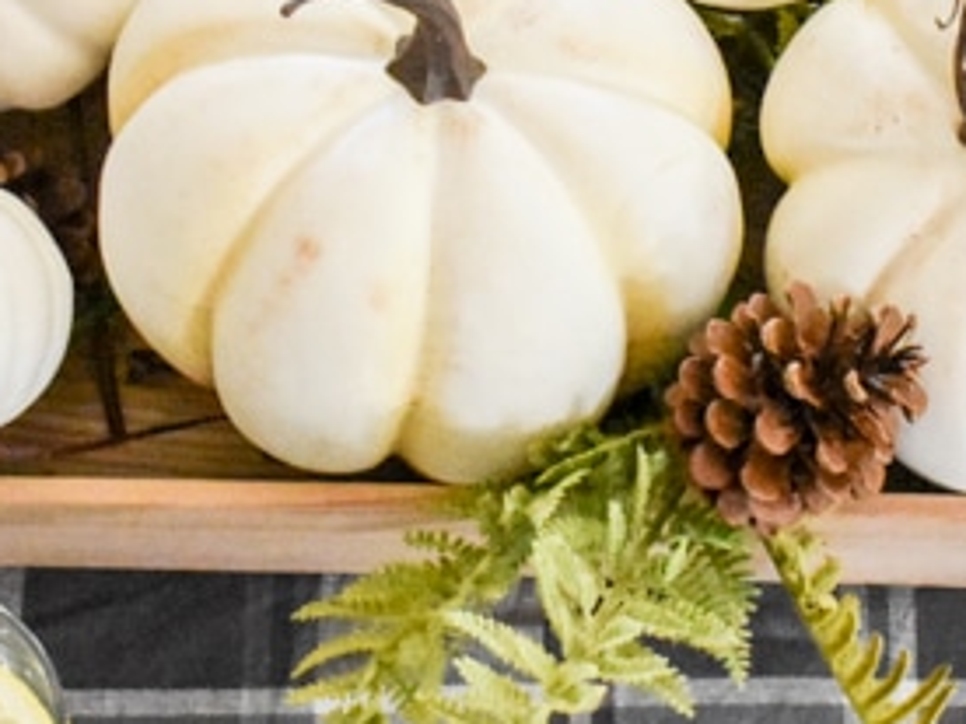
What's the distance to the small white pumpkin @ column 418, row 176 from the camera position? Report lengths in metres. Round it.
Approximately 1.00 metres
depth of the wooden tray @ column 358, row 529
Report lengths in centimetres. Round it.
Approximately 105 centimetres
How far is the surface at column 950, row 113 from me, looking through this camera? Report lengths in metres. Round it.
Approximately 1.01 metres
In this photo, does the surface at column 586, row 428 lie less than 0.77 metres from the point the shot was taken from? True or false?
False
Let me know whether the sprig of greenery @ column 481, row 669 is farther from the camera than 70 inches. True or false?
False
